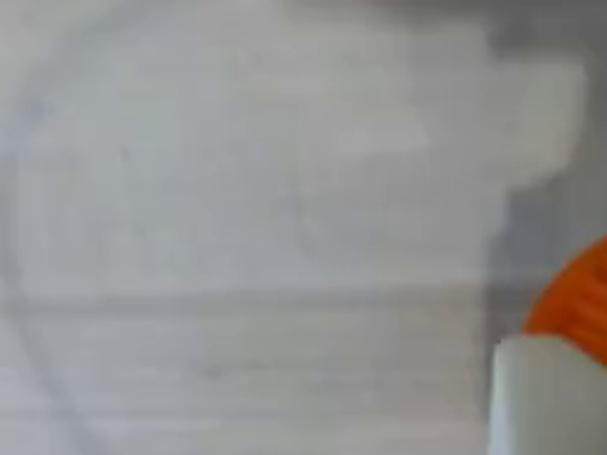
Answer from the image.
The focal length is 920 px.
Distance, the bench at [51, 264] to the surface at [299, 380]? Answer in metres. Approximately 0.089 metres.
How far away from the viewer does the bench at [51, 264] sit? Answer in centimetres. Approximately 32.1 centimetres.
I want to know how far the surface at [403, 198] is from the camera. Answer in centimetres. Approximately 29.0 centimetres.
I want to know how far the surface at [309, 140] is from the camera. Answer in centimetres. Approximately 29.3 centimetres.
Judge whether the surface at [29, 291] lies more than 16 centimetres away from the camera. Yep.
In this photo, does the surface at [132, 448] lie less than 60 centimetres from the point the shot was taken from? Yep.
